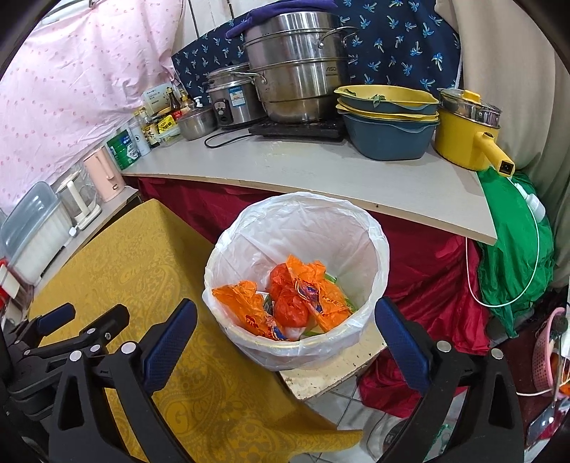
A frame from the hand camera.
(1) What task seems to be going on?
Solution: Trash seems to be getting thrown into a lined bin.
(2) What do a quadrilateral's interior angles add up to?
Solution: They add up to 360 degrees.
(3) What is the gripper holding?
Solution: nothing
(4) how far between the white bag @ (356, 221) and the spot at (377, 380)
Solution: 0.678 m.
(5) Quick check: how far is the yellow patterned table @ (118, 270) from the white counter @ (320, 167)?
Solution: 0.479 m.
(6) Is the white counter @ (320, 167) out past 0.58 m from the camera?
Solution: No.
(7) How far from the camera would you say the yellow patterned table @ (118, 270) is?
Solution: 0.364 m.
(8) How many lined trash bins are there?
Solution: one
